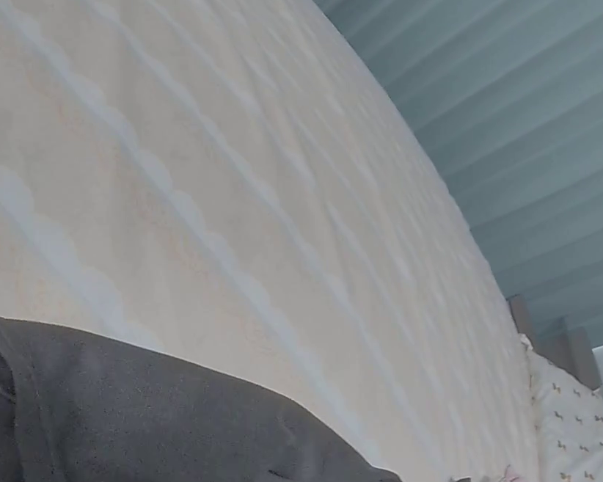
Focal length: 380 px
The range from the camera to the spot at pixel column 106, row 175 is 16.3 cm.
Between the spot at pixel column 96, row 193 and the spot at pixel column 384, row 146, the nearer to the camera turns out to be the spot at pixel column 96, row 193.
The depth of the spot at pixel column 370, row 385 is 27.8 cm.
